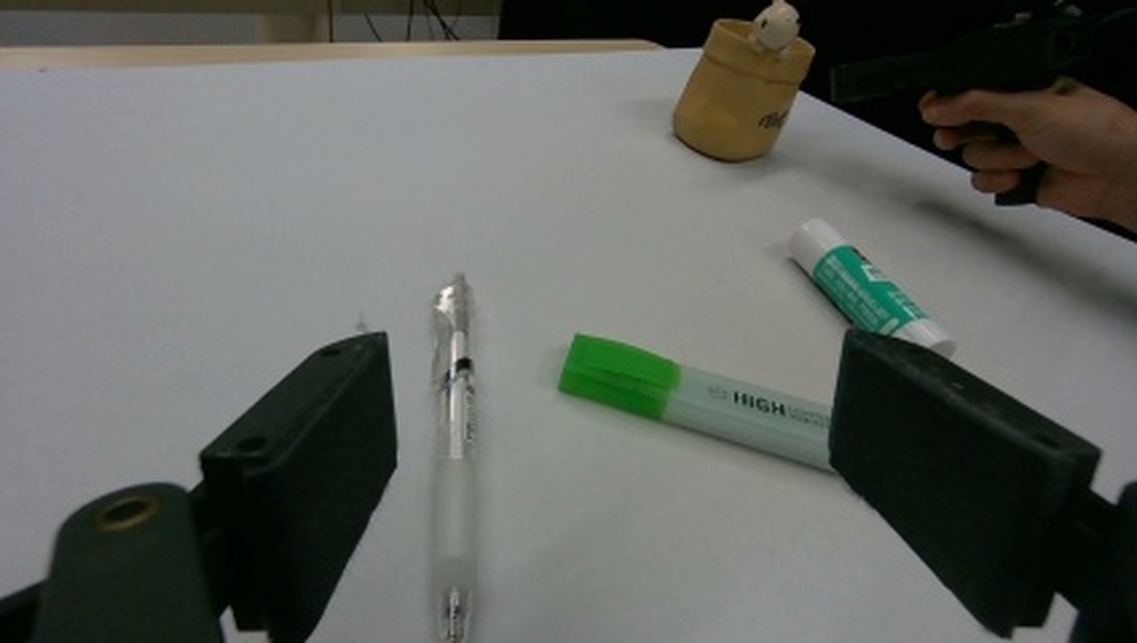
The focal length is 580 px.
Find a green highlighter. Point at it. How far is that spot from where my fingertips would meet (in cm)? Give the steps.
Where the fingertips would meet: at (621, 354), depth ≈ 11.2 cm
Green highlighter: at (695, 400), depth ≈ 20.6 cm
Ahead = object depth - fingertip depth = 20.6 - 11.2 = 9.4 cm
Right of the fingertips ≈ 3.6 cm
Down from the fingertips ≈ 2.2 cm
Straight-line distance = √(ahead² + right² + down²) = √(9.4² + 3.6² + 2.2²) = 10.3 cm
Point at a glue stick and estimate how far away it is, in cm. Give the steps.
Pixel: (870, 288)
Edges: (847, 319), (886, 278)
Span in pixels = √((886 - 847)² + (319 - 278)²) = 57 px
Physical span ≈ 2.5 cm
Depth = focal length × physical span / span in pixels = 580 × 2.5 / 57 = 25.4 cm
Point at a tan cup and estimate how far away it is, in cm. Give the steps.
Pixel: (744, 89)
Edges: (700, 58), (793, 100)
Span in pixels = √((793 - 700)² + (100 - 58)²) = 102 px
Physical span ≈ 7.0 cm
Depth = focal length × physical span / span in pixels = 580 × 7.0 / 102 = 39.8 cm
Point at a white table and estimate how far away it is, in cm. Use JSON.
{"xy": [202, 202], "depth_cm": 25.8}
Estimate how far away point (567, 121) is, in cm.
41.3
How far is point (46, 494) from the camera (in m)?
0.150
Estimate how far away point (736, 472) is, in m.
0.202
